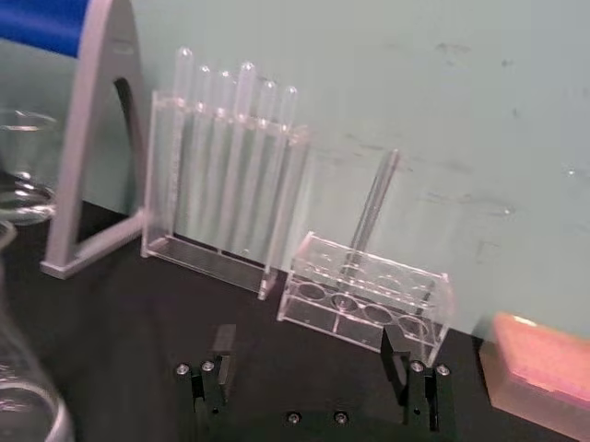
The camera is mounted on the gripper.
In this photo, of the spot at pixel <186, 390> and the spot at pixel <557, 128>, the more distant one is the spot at pixel <557, 128>.
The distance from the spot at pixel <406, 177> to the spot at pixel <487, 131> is 9 cm.
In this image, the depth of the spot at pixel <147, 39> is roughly 42 cm.
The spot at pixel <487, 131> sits 34 cm from the camera.
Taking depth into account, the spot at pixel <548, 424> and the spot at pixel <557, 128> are 26 cm apart.
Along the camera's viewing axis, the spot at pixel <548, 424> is 31 cm out.
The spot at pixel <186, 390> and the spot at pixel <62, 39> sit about 35 cm from each other.
